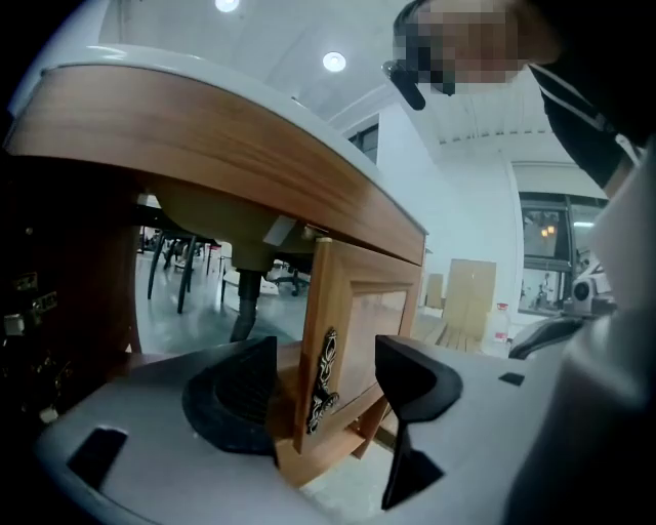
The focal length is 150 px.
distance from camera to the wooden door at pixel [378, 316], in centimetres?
21.4cm
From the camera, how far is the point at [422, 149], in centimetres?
221.5cm
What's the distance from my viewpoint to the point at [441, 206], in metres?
1.990m
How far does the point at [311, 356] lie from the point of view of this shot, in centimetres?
13.1cm
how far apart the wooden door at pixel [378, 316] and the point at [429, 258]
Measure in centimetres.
231.6cm
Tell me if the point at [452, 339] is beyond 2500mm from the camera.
no
